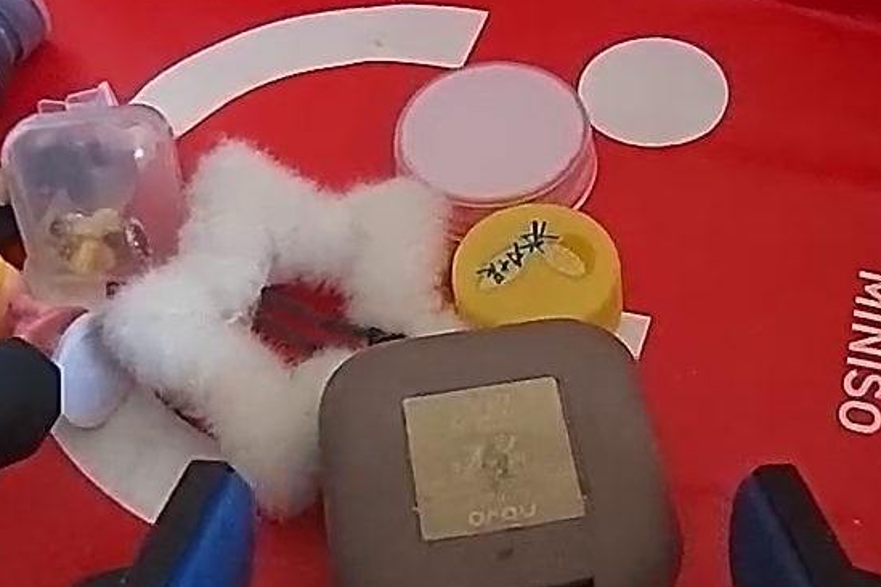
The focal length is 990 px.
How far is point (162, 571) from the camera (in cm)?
9.0
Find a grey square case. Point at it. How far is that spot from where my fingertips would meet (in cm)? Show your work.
Where the fingertips would meet: at (491, 506), depth ≈ 12.9 cm
Grey square case: at (503, 493), depth ≈ 13.3 cm
Ahead = object depth - fingertip depth = 13.3 - 12.9 = 0.4 cm
Right of the fingertips ≈ 0.2 cm
Down from the fingertips ≈ -0.1 cm
Total distance = sqrt(ahead^2 + right^2 + down^2) = sqrt(0.4^2 + 0.2^2 + (-0.1)^2) = 0.5 cm
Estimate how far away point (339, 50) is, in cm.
22.6
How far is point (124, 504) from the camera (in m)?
0.156
